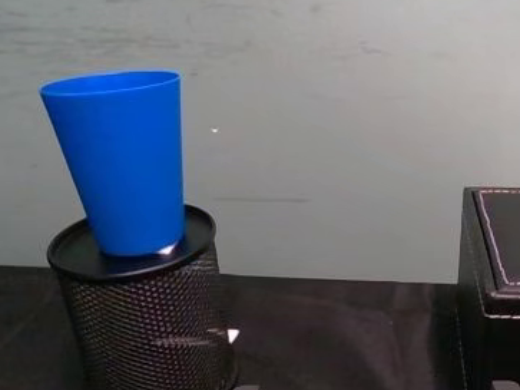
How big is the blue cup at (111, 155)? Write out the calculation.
True size ≈ 9.4 cm
Edges: (109, 73), (115, 254)
Size in the image = √((115 − 109)² + (254 − 73)²) = 181 px
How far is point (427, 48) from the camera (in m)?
0.609
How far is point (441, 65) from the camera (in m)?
0.615
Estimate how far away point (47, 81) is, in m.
0.700
